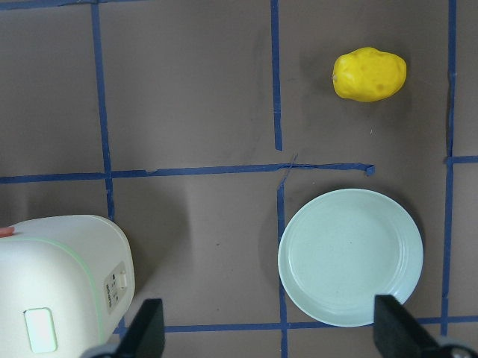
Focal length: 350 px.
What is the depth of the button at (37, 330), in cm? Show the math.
Physical size ≈ 2.6 cm
Opposite edges: (27, 332), (54, 328)
Apparent size = √((54 - 27)² + (332 - 328)²) = 27 px
Depth = focal length × physical size / apparent size = 350 × 2.6 / 27 = 33.7 cm
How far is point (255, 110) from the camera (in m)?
0.478
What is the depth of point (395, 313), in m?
0.128
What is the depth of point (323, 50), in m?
0.466
